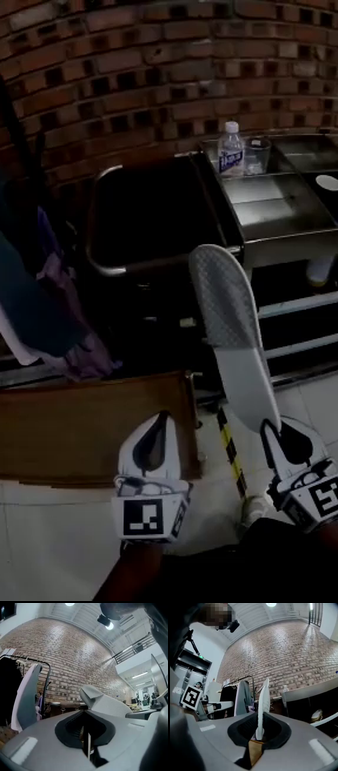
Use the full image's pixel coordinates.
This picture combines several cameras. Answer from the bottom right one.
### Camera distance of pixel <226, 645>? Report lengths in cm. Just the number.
321.7

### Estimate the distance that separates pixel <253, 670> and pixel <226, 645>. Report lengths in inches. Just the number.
169.1

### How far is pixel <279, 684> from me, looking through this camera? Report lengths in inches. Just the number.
30.7

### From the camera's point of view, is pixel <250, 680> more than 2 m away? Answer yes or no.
No

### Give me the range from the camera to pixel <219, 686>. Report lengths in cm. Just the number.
180.7

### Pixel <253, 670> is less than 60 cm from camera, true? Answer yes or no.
No

